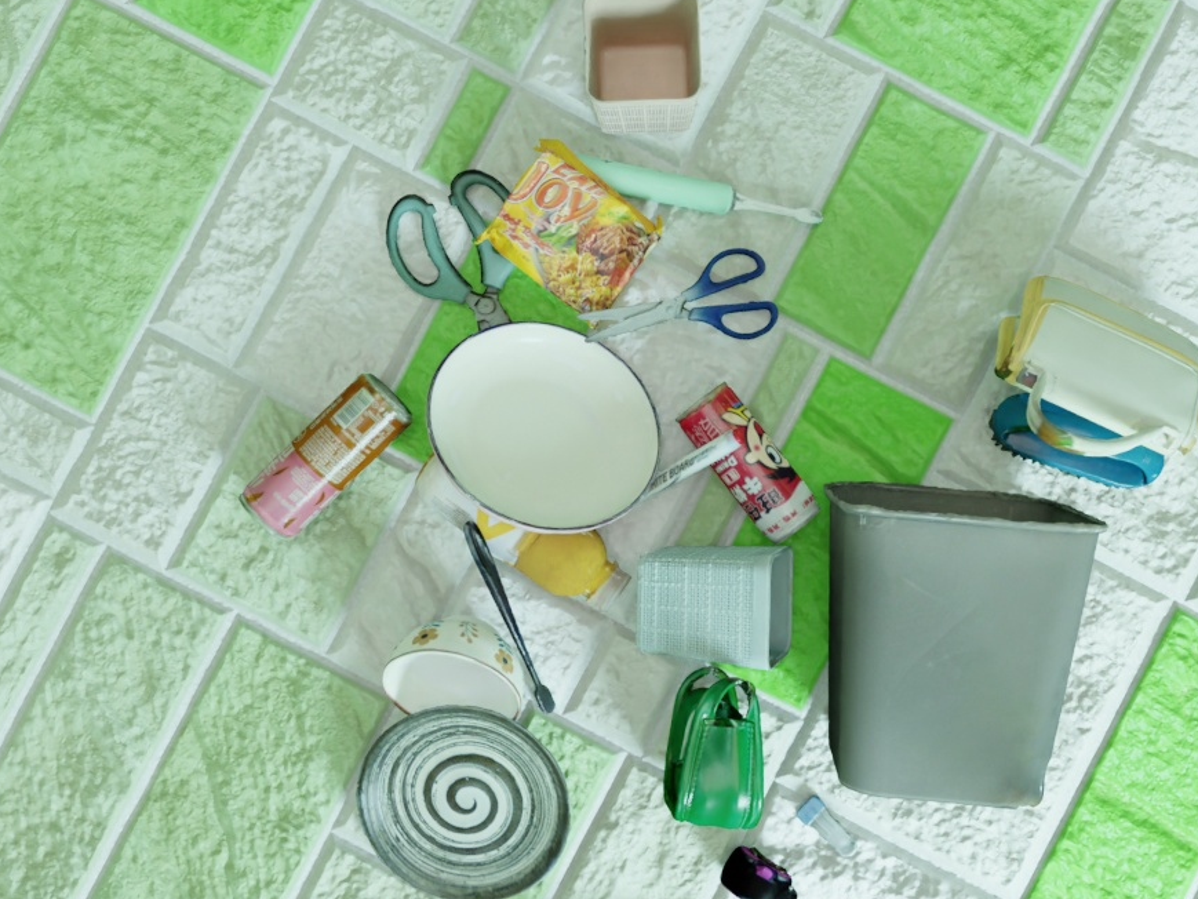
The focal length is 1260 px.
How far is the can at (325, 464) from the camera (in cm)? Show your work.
Opposite edges: (261, 520), (393, 391)
Physical size across the view ≈ 15.1 cm
Size in pixels = sqrt((393 - 261)^2 + (520 - 391)^2) = 185 px
Depth = focal length * physical size / size in pixels = 1260 * 15.1 / 185 = 102.8 cm
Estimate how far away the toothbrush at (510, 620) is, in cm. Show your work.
Opposite edges: (468, 522), (549, 713)
Physical size across the view ≈ 16.9 cm
Size in pixels = sqrt((549 - 468)^2 + (713 - 522)^2) = 207 px
Depth = focal length * physical size / size in pixels = 1260 * 16.9 / 207 = 102.9 cm
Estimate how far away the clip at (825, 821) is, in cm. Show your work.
Opposite edges: (802, 802), (852, 853)
Physical size across the view ≈ 5.9 cm
Size in pixels = sqrt((852 - 802)^2 + (853 - 802)^2) = 71 px
Depth = focal length * physical size / size in pixels = 1260 * 5.9 / 71 = 104.7 cm
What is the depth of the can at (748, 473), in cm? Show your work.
Opposite edges: (699, 400), (799, 530)
Physical size across the view ≈ 13.4 cm
Size in pixels = sqrt((799 - 699)^2 + (530 - 400)^2) = 164 px
Depth = focal length * physical size / size in pixels = 1260 * 13.4 / 164 = 103.0 cm
